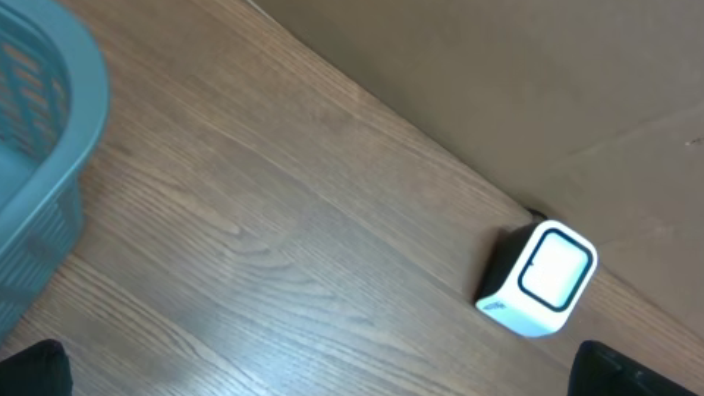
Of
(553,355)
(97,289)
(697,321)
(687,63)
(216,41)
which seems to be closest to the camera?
(687,63)

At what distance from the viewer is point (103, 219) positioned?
18.97 inches

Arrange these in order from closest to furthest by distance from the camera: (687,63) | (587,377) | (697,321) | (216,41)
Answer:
(587,377) < (687,63) < (216,41) < (697,321)

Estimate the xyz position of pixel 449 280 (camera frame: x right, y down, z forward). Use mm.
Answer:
(121, 104, 609)

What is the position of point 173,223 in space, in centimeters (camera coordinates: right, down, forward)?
(-19.5, 2.8, 50.7)

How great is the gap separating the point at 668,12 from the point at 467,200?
30.9cm

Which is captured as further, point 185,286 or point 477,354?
point 477,354

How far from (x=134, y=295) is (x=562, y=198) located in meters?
0.531

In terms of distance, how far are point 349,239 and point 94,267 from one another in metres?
0.283

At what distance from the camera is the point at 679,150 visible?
49.8 centimetres

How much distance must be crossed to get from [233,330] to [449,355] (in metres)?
0.259

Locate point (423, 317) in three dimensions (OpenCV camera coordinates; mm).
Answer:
(84, 144, 581)

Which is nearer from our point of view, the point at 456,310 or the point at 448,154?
the point at 456,310

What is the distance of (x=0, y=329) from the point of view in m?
0.365

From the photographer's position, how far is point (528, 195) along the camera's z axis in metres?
0.664

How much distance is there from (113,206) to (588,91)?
19.91 inches

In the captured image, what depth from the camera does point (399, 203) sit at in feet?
2.016

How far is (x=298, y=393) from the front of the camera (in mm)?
503

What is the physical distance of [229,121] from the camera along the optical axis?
22.22 inches

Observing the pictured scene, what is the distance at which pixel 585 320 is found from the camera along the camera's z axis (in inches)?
26.21

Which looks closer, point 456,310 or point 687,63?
point 687,63

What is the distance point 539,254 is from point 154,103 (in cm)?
47.9

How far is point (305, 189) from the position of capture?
574 millimetres
